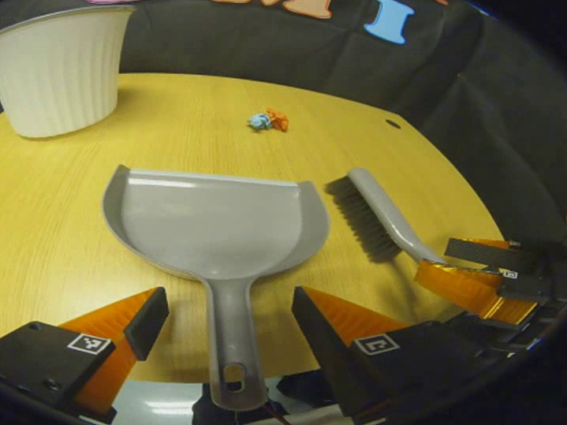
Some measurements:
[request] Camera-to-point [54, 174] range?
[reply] roughly 177 mm
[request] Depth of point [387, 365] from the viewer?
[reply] roughly 63 mm
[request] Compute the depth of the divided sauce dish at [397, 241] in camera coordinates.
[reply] not in this picture
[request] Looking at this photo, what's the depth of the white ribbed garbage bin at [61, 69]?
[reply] roughly 134 mm
